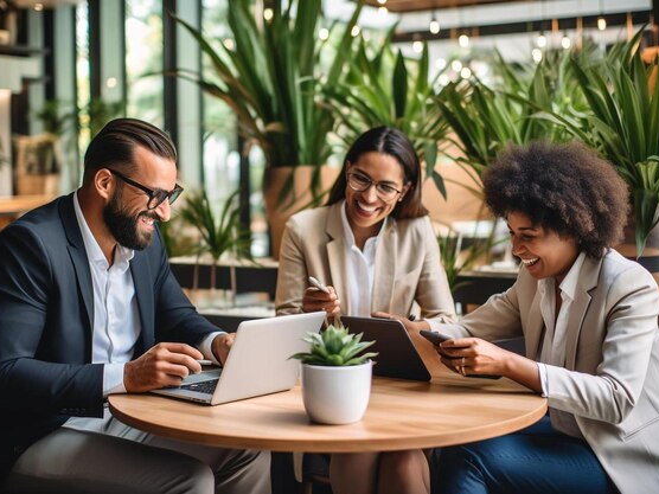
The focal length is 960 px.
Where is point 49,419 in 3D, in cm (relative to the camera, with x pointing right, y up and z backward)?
(-69, -43, -237)

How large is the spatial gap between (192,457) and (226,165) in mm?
6557

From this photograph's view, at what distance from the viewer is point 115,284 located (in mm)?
2606

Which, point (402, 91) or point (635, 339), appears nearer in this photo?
point (635, 339)

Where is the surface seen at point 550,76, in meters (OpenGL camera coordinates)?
(0.95, 0.73, -4.13)

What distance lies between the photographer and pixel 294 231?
327 cm

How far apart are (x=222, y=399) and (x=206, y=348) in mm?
524

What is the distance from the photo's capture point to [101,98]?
30.8ft

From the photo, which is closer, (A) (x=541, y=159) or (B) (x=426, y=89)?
(A) (x=541, y=159)

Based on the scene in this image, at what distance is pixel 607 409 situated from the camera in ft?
7.25

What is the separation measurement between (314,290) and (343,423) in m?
0.82

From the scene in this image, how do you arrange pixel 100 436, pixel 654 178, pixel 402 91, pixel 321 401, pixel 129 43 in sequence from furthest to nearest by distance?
pixel 129 43 → pixel 402 91 → pixel 654 178 → pixel 100 436 → pixel 321 401

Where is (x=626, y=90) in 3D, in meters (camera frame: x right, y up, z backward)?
(0.94, 0.49, -3.03)

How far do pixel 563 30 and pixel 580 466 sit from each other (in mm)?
6299

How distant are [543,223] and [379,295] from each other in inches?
38.0

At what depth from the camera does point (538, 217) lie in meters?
2.39

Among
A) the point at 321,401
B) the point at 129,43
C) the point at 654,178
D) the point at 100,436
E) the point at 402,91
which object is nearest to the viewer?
the point at 321,401

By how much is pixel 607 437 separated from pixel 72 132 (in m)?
8.07

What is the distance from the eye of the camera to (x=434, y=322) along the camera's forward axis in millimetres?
2785

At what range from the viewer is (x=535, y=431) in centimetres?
251

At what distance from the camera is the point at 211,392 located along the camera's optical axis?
88.3 inches

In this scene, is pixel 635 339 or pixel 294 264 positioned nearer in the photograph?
pixel 635 339

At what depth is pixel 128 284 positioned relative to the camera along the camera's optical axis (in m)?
2.65
